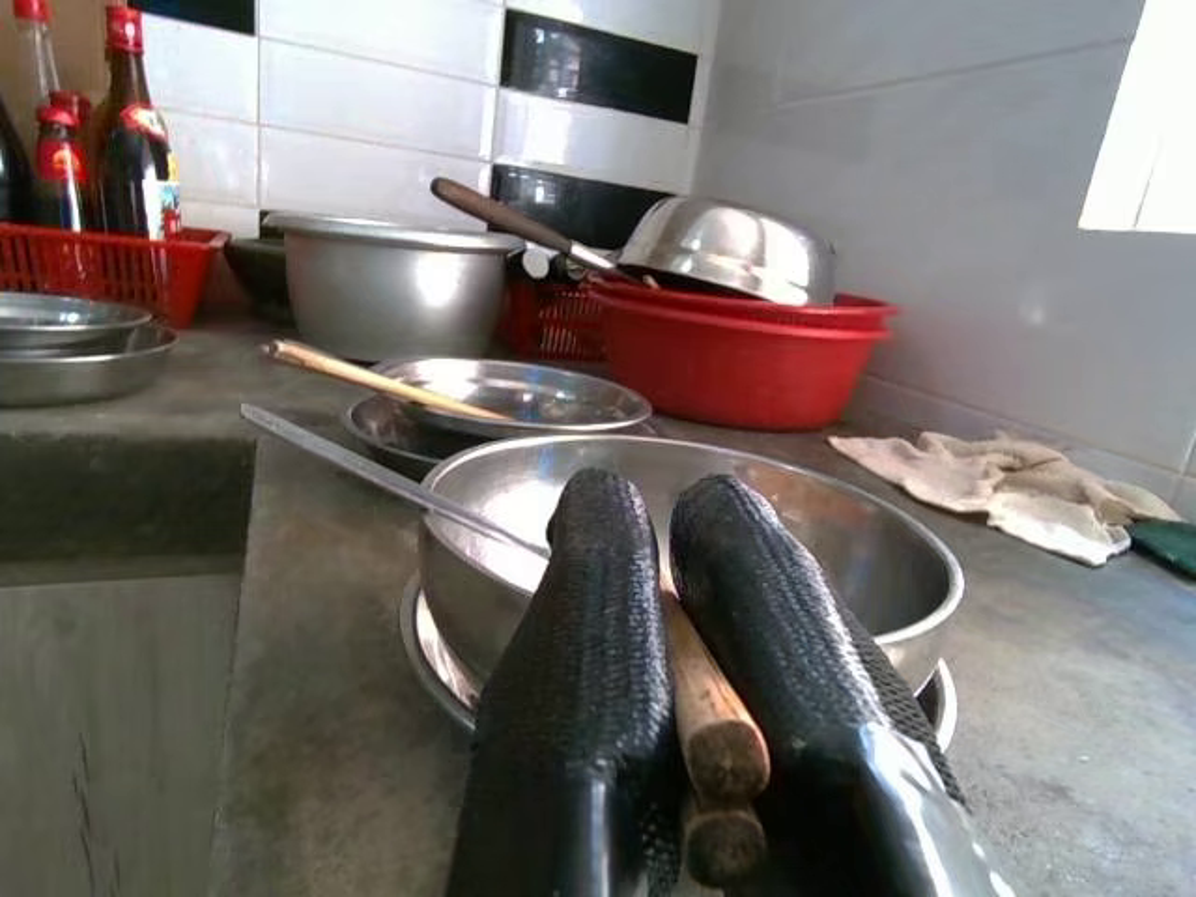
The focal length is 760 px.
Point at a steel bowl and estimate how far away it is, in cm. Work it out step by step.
Pixel: (380, 290)
Edges: (287, 282), (501, 304)
Apparent size = sqrt((501 - 287)^2 + (304 - 282)^2) = 215 px
True size ≈ 19.4 cm
Distance from the camera = focal length * true size / apparent size = 760 * 19.4 / 215 = 68.6 cm
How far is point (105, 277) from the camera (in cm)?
70.0
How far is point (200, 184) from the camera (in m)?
0.90
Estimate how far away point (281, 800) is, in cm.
18.0
